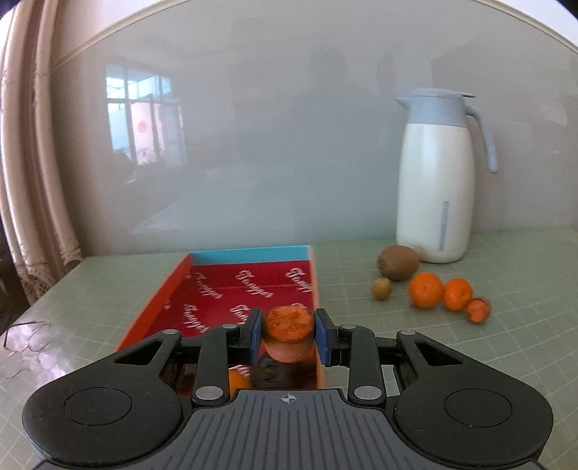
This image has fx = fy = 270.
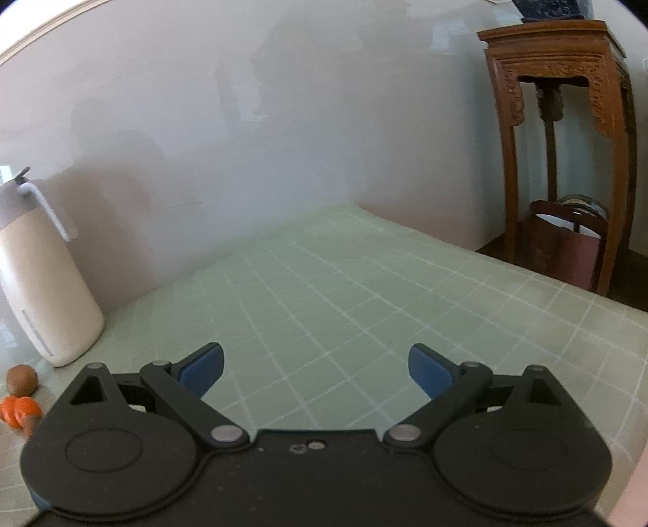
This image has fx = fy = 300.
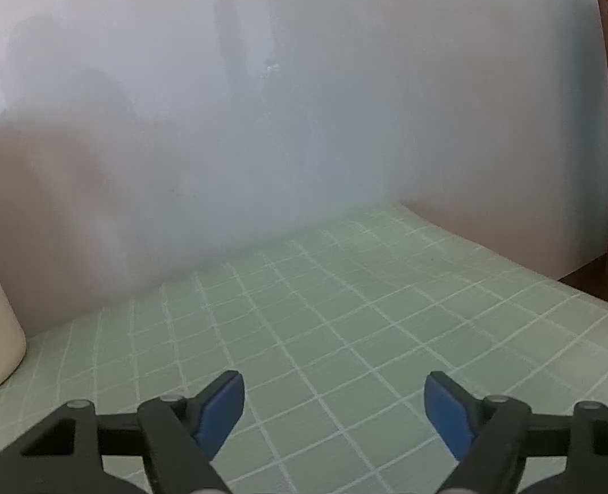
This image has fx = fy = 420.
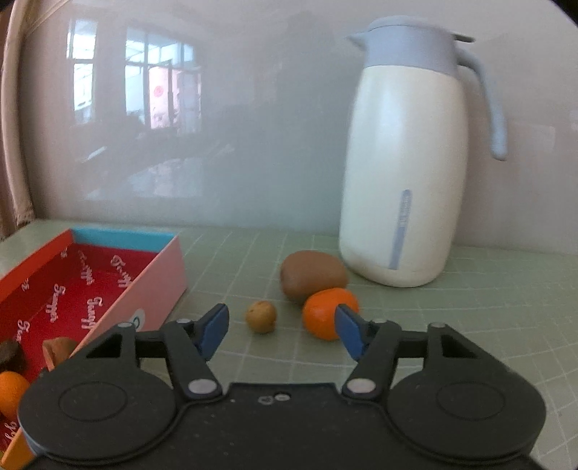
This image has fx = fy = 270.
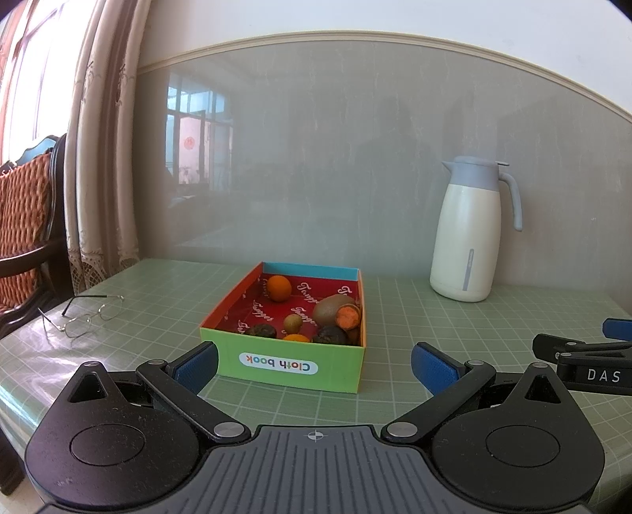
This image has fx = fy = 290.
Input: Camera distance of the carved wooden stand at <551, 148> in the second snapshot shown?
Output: 23.7 in
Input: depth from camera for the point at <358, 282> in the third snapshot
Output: 13.6 in
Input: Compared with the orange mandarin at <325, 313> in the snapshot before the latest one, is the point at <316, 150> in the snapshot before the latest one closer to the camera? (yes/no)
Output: No
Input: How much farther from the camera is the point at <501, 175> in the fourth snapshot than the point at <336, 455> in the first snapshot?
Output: 9.5 in
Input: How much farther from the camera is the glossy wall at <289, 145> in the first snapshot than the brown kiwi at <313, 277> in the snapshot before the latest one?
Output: 9.0 in
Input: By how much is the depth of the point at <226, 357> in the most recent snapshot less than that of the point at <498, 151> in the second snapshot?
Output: 16.3 in
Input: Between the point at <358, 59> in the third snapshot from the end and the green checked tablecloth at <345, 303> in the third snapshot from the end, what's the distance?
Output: 12.4 in
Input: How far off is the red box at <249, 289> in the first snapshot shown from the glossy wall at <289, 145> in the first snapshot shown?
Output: 10.1 in
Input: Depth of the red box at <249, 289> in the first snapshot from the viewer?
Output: 14.1 in
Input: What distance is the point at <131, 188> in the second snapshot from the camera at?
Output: 15.1 in
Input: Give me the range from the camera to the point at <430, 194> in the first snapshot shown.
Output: 13.3 in
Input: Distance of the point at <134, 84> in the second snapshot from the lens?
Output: 12.9 in
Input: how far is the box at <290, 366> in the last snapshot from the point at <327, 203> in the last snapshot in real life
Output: 16.4 in
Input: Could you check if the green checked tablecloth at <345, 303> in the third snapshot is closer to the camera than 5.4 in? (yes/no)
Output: No
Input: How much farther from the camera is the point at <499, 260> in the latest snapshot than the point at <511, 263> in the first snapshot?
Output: 9.5 in
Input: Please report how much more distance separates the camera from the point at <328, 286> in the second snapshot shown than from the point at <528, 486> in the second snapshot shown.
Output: 10.8 in
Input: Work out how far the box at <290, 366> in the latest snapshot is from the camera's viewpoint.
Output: 10.7 in
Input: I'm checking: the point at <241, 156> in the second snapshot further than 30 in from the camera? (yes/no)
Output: No
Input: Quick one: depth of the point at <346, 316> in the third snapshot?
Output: 11.9 in
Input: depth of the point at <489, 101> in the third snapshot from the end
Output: 21.8 in
